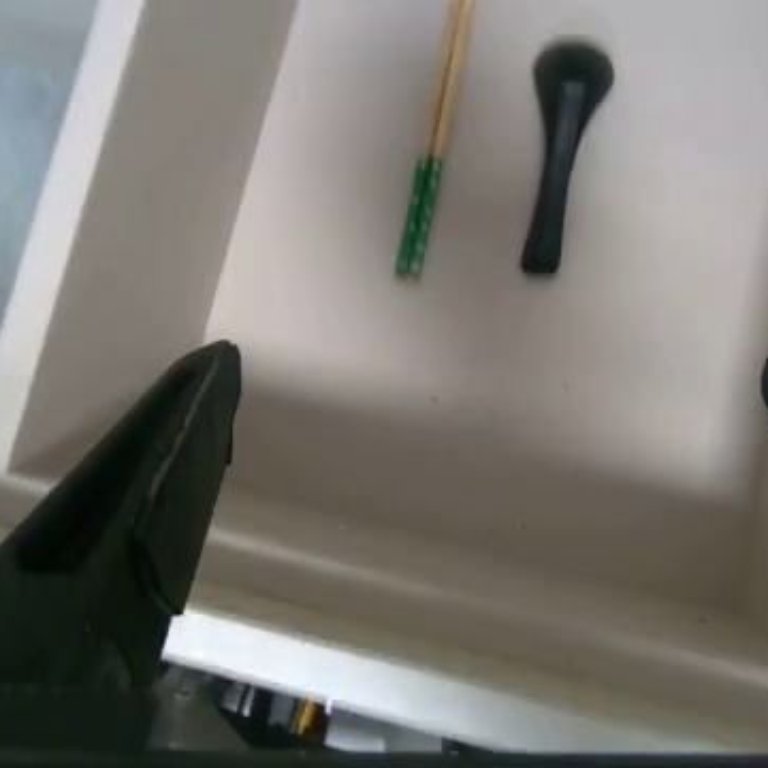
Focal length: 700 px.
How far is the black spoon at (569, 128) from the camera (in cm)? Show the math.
True size ≈ 12.4 cm
Edge pixels: (562, 242), (576, 40)
Apparent size = √((576 − 562)² + (242 − 40)²) = 202 px
Distance = focal length × true size / apparent size = 700 × 12.4 / 202 = 43.0 cm
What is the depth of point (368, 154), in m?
0.432
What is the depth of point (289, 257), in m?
0.427
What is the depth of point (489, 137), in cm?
43.5
